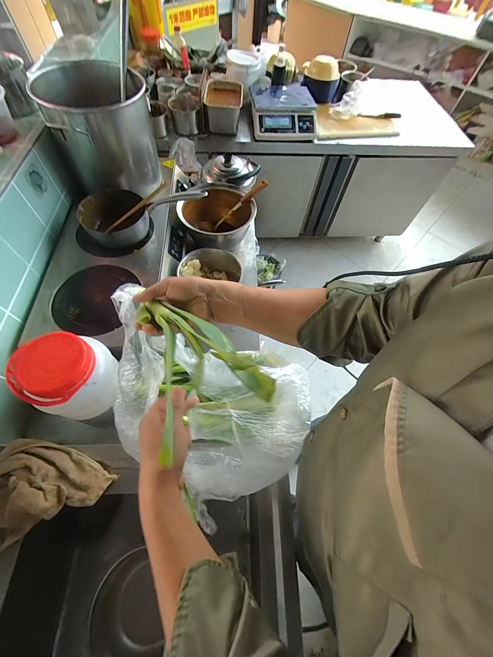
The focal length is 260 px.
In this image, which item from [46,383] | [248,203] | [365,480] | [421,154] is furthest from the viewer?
[421,154]

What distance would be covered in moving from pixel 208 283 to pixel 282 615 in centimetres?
60.8

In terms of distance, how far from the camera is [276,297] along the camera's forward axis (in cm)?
38.8

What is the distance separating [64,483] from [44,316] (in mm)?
423

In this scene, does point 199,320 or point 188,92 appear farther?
point 188,92

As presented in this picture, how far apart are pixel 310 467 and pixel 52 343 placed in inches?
21.35

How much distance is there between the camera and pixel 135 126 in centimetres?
82.1

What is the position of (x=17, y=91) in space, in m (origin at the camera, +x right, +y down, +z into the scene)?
(-0.682, -0.706, 0.766)

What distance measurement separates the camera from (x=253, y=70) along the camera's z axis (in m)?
1.414

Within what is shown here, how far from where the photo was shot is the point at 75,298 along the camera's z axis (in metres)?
0.722

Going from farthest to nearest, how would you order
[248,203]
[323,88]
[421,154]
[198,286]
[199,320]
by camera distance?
[323,88] > [421,154] > [248,203] > [198,286] > [199,320]

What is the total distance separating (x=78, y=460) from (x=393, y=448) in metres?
0.666

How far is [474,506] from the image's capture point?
0.126m

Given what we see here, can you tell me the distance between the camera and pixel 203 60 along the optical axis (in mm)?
1569

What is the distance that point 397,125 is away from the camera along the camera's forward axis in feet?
4.213

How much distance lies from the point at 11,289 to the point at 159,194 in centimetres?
50.0

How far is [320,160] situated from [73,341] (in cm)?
148.7

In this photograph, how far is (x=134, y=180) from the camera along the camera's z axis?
0.906m

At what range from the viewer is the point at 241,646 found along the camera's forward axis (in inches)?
8.79

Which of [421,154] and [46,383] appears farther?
[421,154]

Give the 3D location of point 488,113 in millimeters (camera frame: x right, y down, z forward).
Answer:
(1637, -1451, 1735)

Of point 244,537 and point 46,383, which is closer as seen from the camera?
point 46,383

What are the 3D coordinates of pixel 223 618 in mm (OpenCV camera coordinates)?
(-21, 262, 232)
